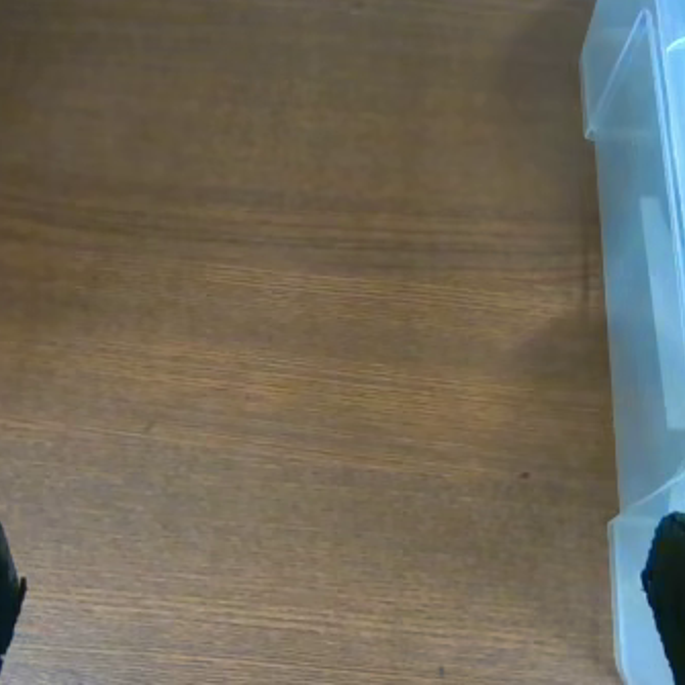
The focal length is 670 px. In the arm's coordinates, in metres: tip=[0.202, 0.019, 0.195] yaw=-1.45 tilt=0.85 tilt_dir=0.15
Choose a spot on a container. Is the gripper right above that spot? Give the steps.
Container: pixel (679, 348)
Where the gripper would land: (348, 582)
Offset right in the image ≈ 0.105 m
Offset up in the image ≈ 0.068 m
Image right, in the arm's axes = (cos(yaw), sin(yaw)) = (cos(-1.45), sin(-1.45)) = (0.121, -0.993)
Image up, in the arm's axes = (-sin(yaw), cos(yaw)) = (0.993, 0.121)
Move = offset right × image right + offset up × image up = 0.105 × (0.121, -0.993) + 0.068 × (0.993, 0.121) = (0.080, -0.096) m
New position = tip + move = (0.202, 0.019) + (0.080, -0.096) = (0.282, -0.077) m
Length of the move = √(0.080² + (-0.096)²) = 0.125 m
Lined up (within 0.02 m)? 0.125 ≥ 0.02, so no
